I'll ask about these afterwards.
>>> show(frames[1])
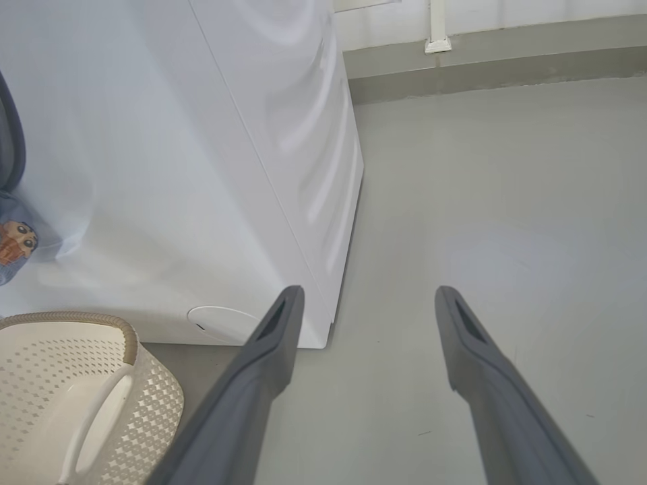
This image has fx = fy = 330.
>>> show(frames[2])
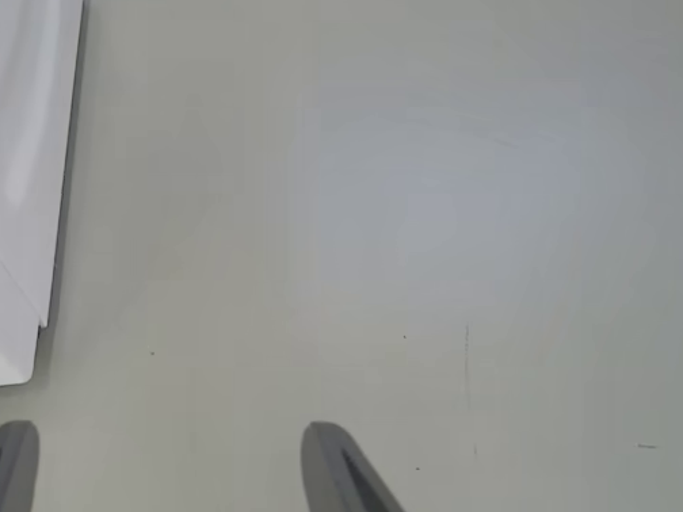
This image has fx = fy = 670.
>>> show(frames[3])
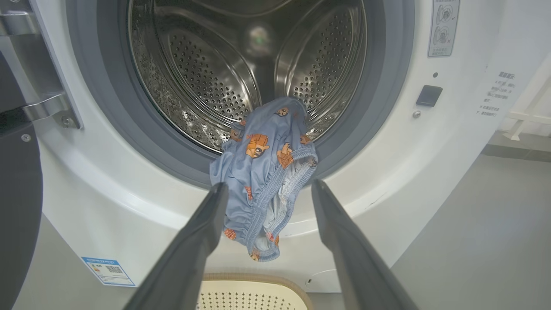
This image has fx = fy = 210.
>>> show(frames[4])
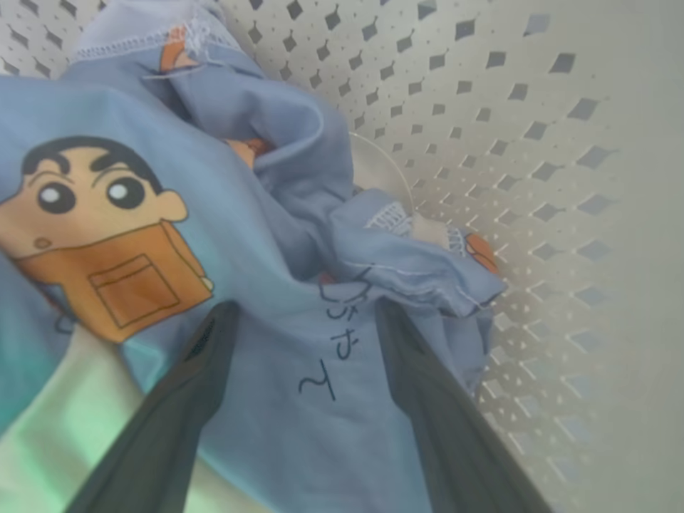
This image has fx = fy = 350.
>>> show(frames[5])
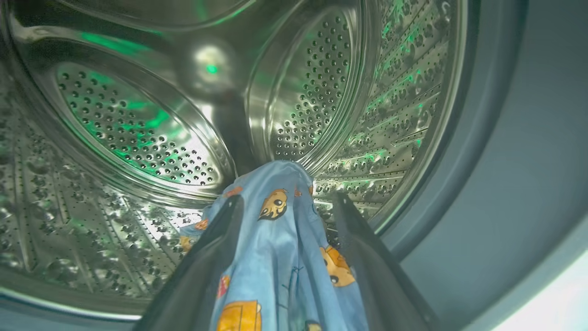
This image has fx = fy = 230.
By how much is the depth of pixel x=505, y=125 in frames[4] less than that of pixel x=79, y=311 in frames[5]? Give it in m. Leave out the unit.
0.037

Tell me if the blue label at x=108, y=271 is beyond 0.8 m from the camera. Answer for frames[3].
No.

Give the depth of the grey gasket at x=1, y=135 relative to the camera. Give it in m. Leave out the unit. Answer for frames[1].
0.271

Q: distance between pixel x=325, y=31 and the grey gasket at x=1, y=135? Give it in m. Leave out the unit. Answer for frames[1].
0.361

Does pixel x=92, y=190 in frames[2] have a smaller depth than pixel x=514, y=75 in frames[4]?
No.

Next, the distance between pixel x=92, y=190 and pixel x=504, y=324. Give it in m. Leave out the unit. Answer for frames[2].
0.274

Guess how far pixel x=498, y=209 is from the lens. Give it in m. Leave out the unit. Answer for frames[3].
0.748

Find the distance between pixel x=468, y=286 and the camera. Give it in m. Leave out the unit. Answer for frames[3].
0.499

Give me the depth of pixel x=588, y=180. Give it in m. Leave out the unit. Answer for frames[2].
0.428

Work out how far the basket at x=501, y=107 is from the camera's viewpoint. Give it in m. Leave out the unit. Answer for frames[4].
0.105

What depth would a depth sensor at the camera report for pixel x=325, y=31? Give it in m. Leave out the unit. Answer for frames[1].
0.434

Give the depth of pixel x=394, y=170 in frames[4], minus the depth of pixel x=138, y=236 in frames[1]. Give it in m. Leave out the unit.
-0.149

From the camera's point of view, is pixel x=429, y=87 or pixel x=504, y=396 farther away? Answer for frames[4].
pixel x=504, y=396

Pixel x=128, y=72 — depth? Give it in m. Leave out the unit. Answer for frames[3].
0.249

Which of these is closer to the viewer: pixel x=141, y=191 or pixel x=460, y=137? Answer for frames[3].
pixel x=460, y=137

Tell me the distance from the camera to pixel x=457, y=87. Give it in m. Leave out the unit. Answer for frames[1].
0.799

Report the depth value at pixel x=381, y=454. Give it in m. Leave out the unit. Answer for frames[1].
0.346

